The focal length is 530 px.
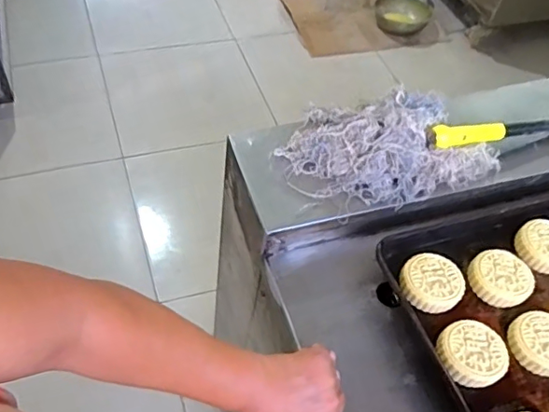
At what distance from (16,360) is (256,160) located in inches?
18.53

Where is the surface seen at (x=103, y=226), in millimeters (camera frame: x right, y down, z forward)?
(-601, 70, 1823)

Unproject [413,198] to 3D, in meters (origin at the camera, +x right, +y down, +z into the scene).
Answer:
(0.179, -0.010, 0.707)

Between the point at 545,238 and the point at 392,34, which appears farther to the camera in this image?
the point at 392,34

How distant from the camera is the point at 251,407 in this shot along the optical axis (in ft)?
1.603

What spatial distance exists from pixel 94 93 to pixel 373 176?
160.5 cm

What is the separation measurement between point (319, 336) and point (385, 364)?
0.265ft

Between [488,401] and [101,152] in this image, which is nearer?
[488,401]

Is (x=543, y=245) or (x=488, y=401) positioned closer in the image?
(x=488, y=401)

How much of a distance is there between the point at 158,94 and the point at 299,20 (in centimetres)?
88.0

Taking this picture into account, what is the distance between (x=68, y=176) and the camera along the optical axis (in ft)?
5.970

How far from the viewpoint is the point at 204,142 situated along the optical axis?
1.956 meters

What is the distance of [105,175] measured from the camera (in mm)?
1844

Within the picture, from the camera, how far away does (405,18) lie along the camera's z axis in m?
2.591

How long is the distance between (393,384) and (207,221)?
4.259 feet

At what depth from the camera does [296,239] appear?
69.4 cm

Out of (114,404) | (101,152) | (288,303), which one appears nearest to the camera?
(288,303)

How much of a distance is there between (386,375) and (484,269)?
0.593ft

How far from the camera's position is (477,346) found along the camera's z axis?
1.952 ft

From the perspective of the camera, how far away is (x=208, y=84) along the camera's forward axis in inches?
84.39

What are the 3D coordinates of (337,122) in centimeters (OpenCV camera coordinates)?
(8.5, -11.4, 73.9)

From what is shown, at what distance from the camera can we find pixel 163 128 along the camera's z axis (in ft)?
6.539

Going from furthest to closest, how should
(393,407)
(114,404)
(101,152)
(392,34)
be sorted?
(392,34), (101,152), (114,404), (393,407)
